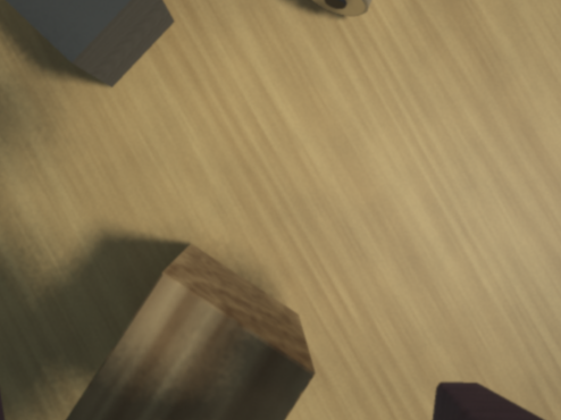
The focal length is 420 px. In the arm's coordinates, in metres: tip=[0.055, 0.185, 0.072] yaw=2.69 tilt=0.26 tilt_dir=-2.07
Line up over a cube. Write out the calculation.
Cube: pixel (198, 362)
Where the gripper would land: (219, 381)
Offset right in the image: about -0.005 m
Offset up in the image: about 0.004 m
Image right, in the arm's axes = (cos(yaw), sin(yaw)) = (cos(2.69), sin(2.69)) = (-0.900, 0.436)
Image up, in the arm's axes = (-sin(yaw), cos(yaw)) = (-0.436, -0.900)
Move = offset right * image right + offset up * image up = -0.005 * (-0.900, 0.436) + 0.004 * (-0.436, -0.900) = (0.003, -0.006) m
New position = tip + move = (0.055, 0.185) + (0.003, -0.006) = (0.058, 0.179) m
Distance to move = sqrt(0.003^2 + (-0.006)^2) = 0.007 m
Lined up to begin with (within 0.02 m)? 0.007 < 0.02, so yes
